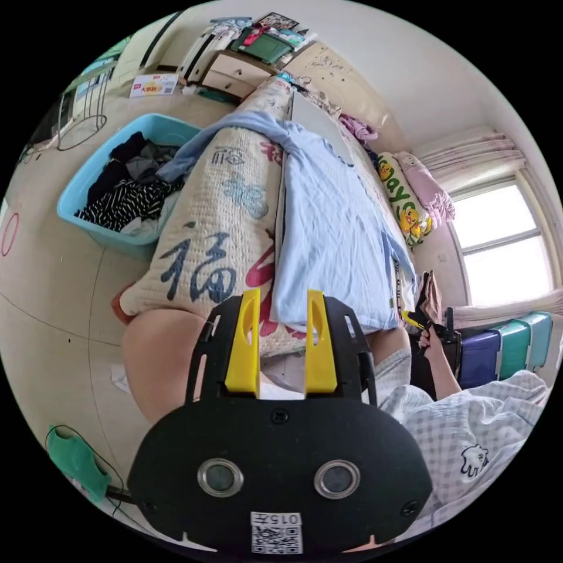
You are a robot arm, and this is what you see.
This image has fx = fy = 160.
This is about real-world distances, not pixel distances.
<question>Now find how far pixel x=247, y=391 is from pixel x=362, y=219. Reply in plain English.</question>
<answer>roughly 691 millimeters</answer>
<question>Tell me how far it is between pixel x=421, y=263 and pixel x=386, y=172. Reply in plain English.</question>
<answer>1190 millimeters or so.</answer>
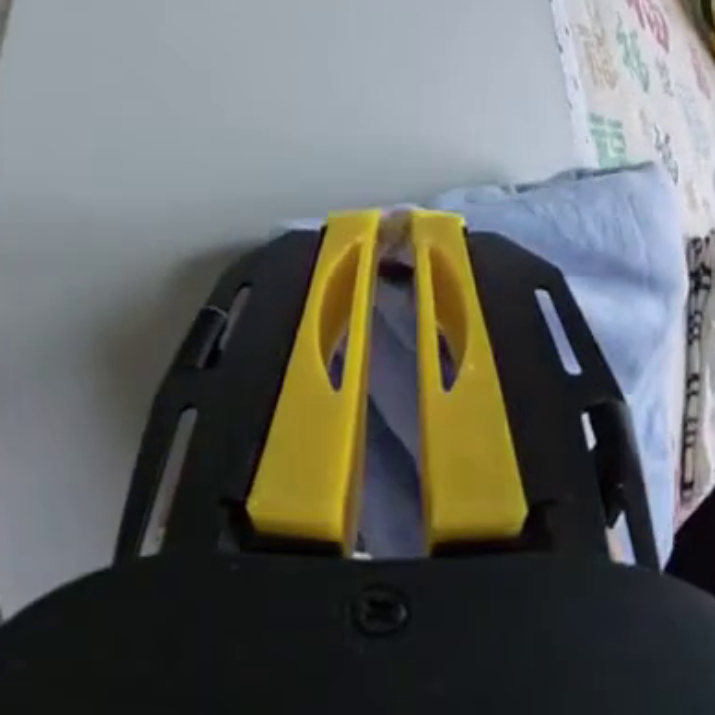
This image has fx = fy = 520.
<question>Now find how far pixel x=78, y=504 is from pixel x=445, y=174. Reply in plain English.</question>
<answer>roughly 303 millimeters</answer>
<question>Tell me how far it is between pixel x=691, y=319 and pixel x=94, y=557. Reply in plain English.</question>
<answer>823 millimeters or so.</answer>
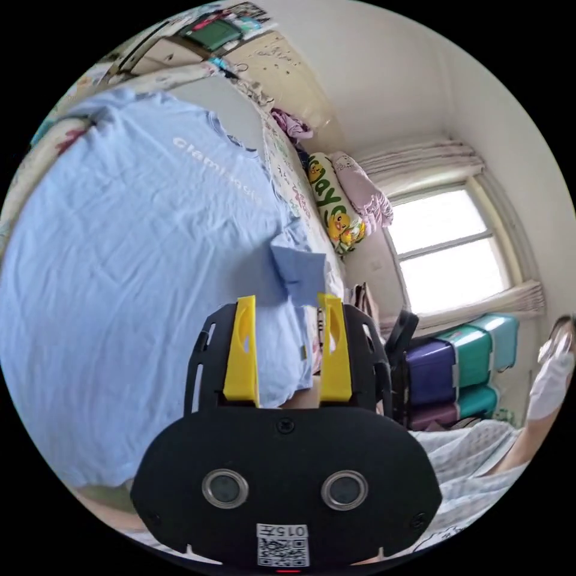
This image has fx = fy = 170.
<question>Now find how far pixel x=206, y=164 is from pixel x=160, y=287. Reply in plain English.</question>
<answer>roughly 320 millimeters</answer>
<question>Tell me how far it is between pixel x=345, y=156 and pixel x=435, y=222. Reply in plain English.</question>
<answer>1502 millimeters or so.</answer>
